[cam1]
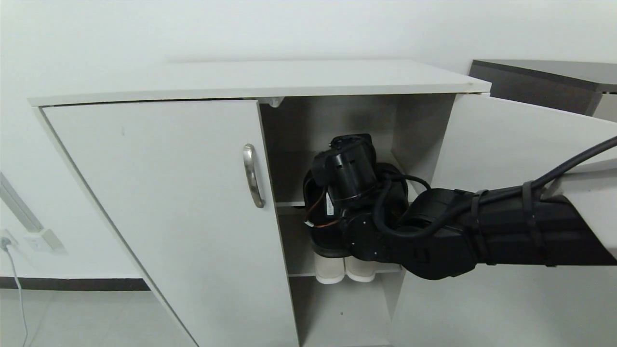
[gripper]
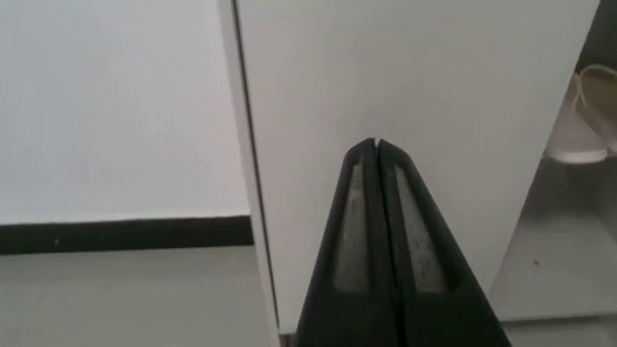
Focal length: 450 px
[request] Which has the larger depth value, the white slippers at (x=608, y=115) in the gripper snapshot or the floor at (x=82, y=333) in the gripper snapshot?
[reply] the floor
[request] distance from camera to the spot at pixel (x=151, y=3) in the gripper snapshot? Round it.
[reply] 21 in
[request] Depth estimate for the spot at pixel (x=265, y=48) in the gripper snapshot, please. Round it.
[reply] 11 in
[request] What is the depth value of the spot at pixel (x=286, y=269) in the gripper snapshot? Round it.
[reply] 17 in
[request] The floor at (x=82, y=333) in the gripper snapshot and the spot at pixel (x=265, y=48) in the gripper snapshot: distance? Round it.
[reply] 24 in
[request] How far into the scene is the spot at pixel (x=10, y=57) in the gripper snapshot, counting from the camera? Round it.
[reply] 23 in
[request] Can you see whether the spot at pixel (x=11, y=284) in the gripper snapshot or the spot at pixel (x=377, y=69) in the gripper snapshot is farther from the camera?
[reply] the spot at pixel (x=11, y=284) in the gripper snapshot
